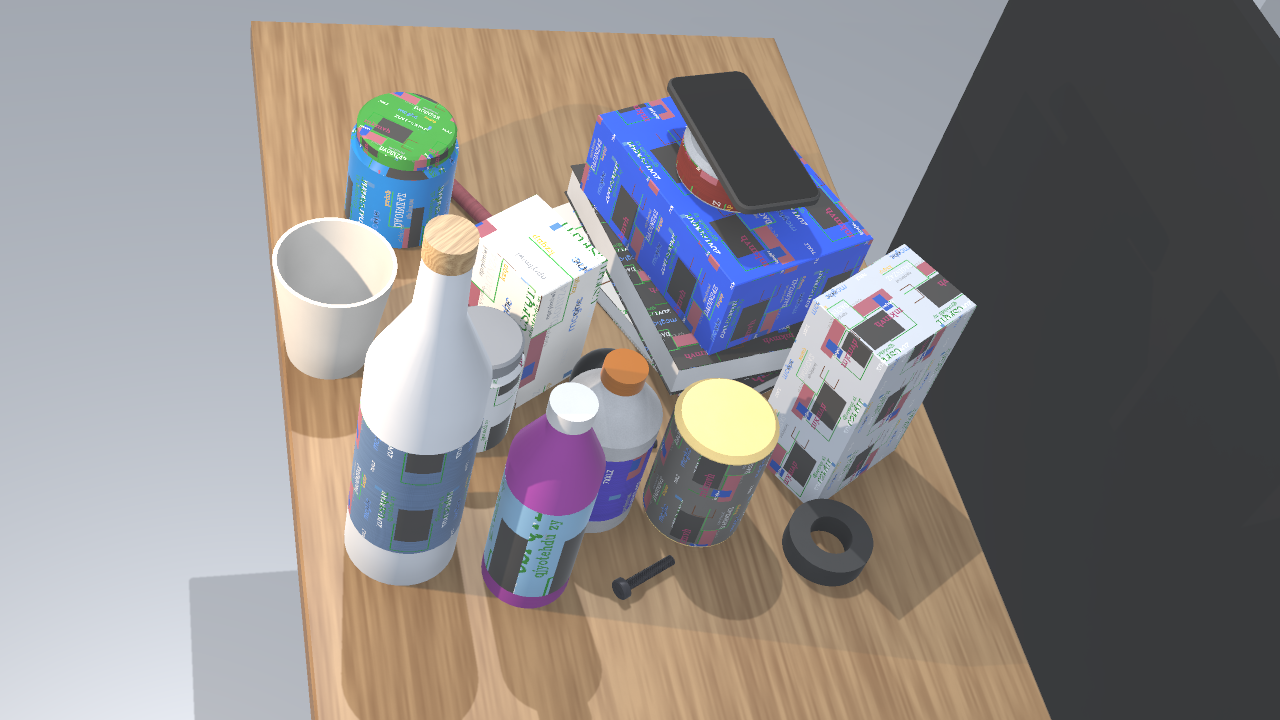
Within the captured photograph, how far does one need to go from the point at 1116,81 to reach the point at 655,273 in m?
0.50

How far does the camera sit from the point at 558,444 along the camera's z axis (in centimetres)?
91.9

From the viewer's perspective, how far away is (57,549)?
1.90 metres

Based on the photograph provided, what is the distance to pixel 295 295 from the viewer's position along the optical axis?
40.96 inches

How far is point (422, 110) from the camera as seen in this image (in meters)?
1.18

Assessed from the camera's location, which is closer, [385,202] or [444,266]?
[444,266]

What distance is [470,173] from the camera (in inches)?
50.79

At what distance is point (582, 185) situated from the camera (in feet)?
4.04

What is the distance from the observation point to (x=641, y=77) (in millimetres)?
1420

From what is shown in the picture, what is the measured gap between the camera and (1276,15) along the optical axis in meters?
3.35

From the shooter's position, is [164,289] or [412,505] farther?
[164,289]

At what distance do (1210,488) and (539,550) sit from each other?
0.61 m

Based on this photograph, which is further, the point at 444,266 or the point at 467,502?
the point at 467,502

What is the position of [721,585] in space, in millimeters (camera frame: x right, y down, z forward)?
(58, 160, 1078)

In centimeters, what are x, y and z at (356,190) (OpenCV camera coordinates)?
(-22.0, -13.2, 118.2)

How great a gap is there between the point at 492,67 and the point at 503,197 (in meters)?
0.17

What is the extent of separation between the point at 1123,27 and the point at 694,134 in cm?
47.8
